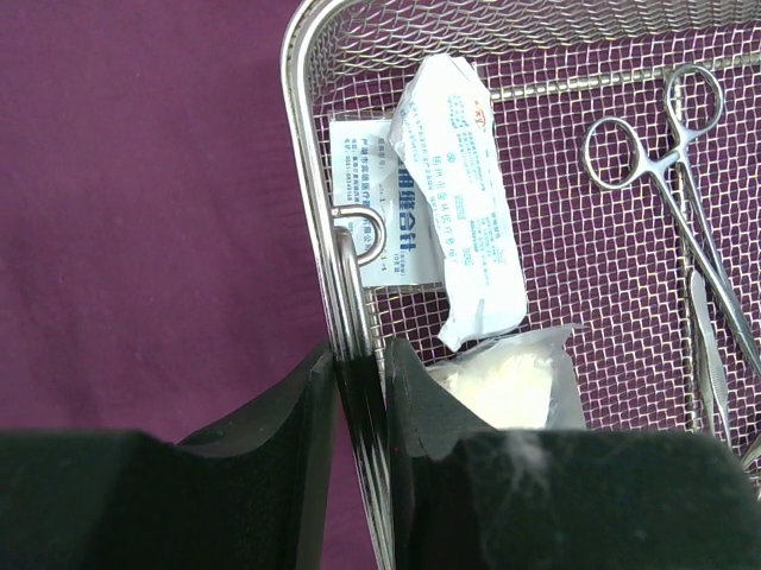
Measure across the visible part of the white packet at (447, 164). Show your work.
True size ≈ 10.4 cm
Endpoints: (428, 57), (480, 338)
Apparent size = √((480 - 428)² + (338 - 57)²) = 286 px
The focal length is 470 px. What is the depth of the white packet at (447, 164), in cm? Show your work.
Distance from the camera = focal length · true size / apparent size = 470 · 10.4 / 286 = 17.1 cm
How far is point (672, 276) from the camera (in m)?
0.215
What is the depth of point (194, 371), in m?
0.186
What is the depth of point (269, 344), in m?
0.189
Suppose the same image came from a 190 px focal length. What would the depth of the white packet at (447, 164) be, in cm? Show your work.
Distance from the camera = focal length · true size / apparent size = 190 · 10.4 / 286 = 6.9 cm
